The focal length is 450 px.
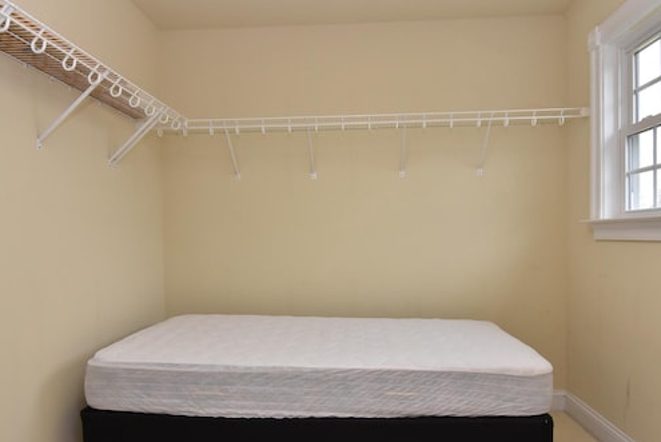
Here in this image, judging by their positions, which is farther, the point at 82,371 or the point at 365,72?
the point at 365,72

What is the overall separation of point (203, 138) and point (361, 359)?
1.88 m

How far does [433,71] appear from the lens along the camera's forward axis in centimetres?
288

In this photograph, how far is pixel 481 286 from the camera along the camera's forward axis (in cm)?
280

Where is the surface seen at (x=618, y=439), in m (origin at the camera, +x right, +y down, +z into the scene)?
(1.43, 1.09, 2.17)

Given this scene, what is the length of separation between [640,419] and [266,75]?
9.16 ft

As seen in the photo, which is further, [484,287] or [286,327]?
[484,287]

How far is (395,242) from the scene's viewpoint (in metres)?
2.85

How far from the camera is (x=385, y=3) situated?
2669 mm

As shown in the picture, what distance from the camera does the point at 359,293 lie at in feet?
9.38

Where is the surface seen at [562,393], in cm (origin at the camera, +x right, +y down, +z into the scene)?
(145, 108, 275)

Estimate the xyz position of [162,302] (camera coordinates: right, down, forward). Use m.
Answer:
(-1.10, 0.53, 2.93)

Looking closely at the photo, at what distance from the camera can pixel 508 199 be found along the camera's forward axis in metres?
2.82

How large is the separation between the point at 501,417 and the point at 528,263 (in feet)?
4.39

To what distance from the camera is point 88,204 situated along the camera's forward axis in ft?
7.10

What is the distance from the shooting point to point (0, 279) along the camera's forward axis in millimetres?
1639

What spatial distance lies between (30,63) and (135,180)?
0.93 meters

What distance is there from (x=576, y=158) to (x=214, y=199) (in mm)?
2256

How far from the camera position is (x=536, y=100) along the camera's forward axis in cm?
283

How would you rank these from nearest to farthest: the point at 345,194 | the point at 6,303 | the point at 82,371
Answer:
the point at 6,303, the point at 82,371, the point at 345,194

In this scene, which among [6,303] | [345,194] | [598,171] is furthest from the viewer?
[345,194]

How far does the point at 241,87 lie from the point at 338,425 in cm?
218

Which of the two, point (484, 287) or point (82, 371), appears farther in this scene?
point (484, 287)
